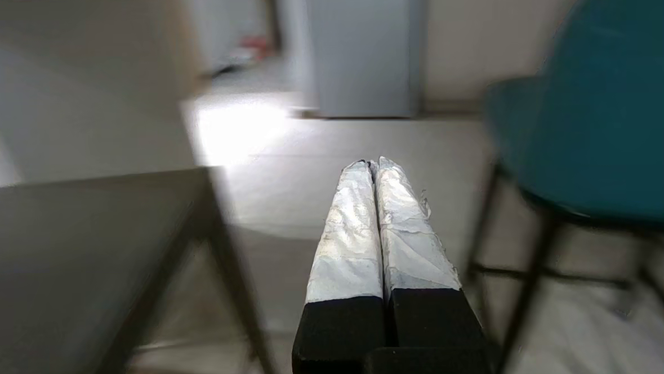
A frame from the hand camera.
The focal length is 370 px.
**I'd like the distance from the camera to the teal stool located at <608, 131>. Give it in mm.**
I'd say 350 mm.

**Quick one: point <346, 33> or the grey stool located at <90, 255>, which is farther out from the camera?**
That's point <346, 33>.

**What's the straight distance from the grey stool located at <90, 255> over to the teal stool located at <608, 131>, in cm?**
It comes to 54.1 cm.

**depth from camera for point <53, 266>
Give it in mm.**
About 380 mm from the camera.

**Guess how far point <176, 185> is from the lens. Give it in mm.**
It's roughly 499 mm from the lens.

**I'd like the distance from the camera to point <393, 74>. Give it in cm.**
The camera is 215.8 cm from point <393, 74>.

